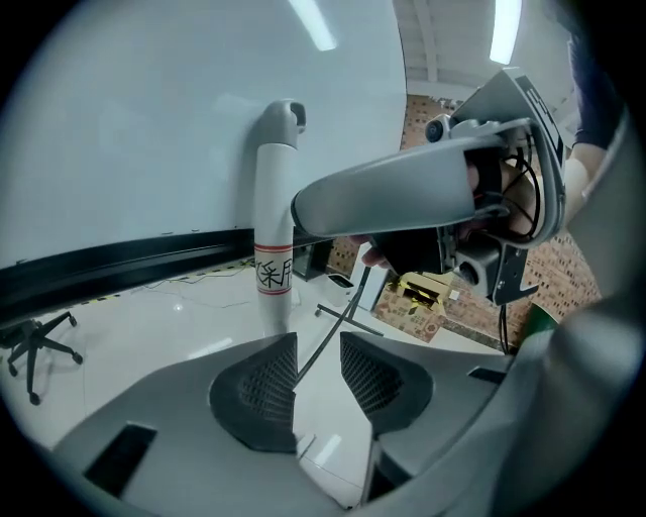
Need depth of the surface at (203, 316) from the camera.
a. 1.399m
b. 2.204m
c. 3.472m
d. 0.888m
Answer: d
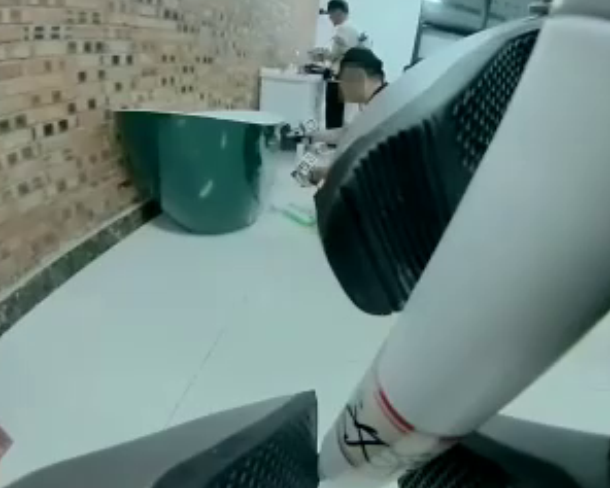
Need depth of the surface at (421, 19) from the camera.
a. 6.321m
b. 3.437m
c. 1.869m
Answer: b
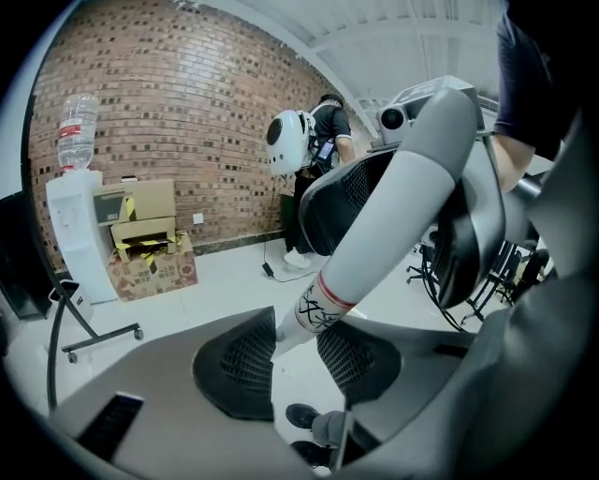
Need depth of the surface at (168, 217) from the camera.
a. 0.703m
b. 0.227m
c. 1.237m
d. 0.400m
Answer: a
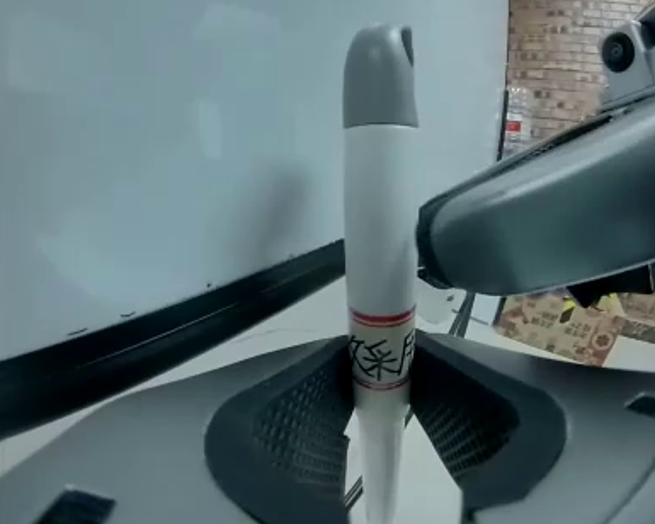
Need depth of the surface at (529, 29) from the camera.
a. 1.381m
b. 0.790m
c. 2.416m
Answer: b
